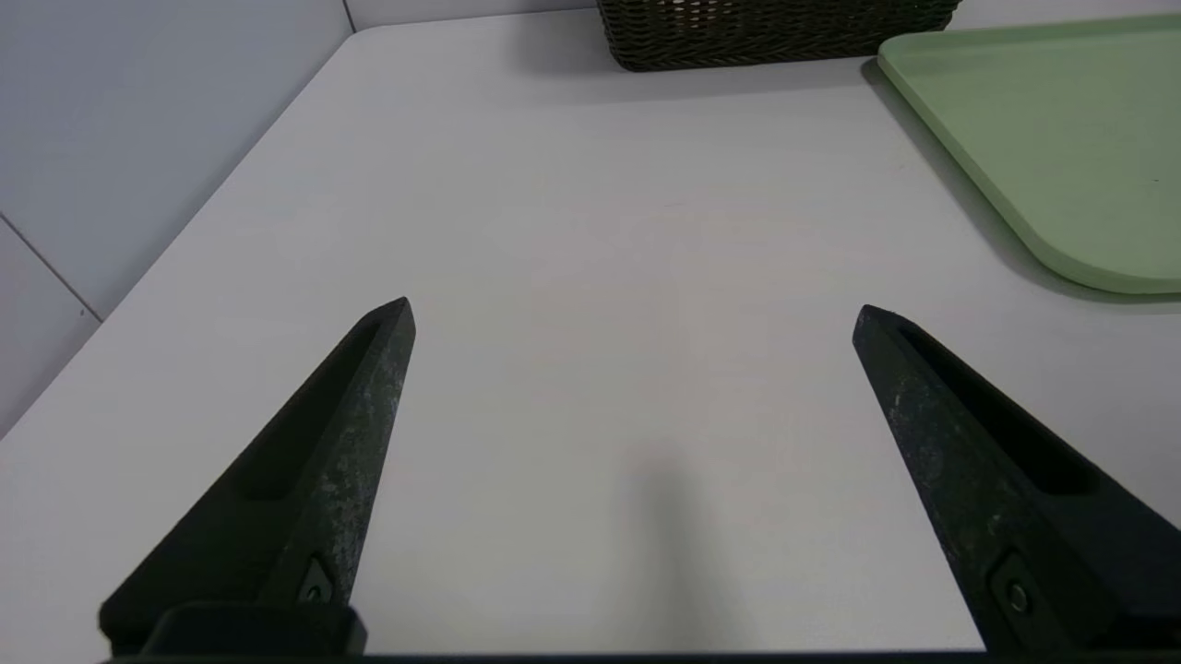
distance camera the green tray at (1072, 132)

It's 0.317 metres away.

